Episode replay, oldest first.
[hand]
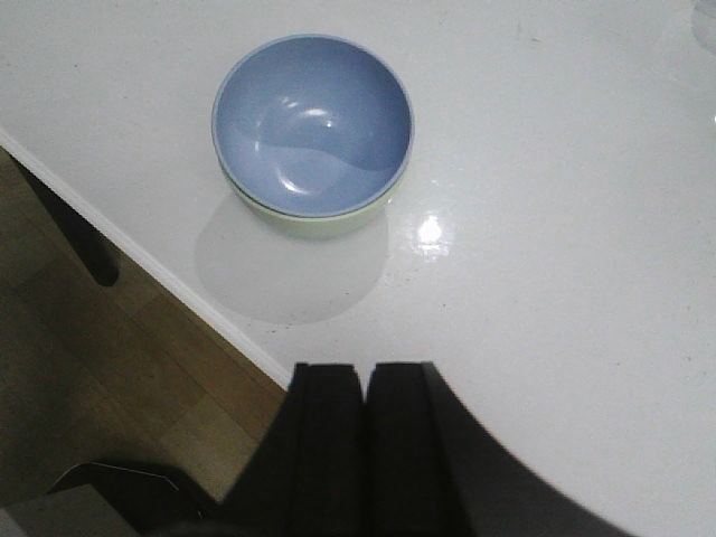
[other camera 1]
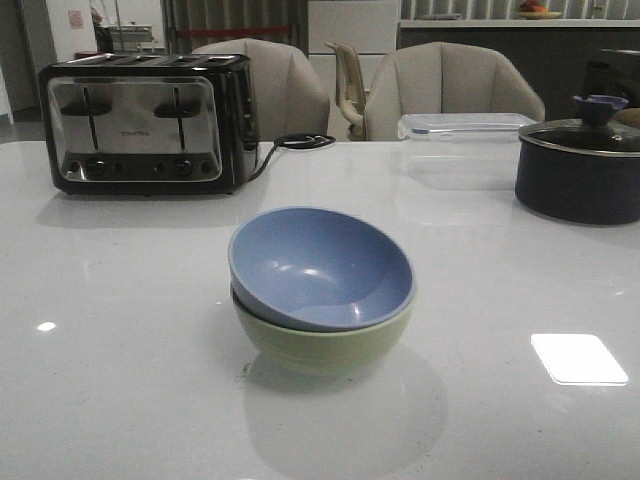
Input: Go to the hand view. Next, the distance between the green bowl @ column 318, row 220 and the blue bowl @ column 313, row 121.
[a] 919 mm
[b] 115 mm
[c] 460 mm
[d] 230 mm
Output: [b]
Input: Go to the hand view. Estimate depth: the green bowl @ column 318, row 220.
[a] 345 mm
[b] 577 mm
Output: [a]
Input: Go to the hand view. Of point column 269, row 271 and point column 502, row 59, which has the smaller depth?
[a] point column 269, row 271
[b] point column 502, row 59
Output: [a]
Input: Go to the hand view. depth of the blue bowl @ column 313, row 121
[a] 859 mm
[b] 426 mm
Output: [b]
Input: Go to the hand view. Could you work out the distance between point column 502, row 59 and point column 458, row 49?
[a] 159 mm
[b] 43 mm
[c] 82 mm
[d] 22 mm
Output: [b]
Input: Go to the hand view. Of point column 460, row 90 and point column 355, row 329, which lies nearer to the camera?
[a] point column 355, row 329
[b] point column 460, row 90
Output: [a]
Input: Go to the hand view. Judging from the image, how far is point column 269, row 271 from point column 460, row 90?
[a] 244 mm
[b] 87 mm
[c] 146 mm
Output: [a]
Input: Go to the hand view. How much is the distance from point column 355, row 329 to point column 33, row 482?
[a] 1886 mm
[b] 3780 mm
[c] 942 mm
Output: [c]
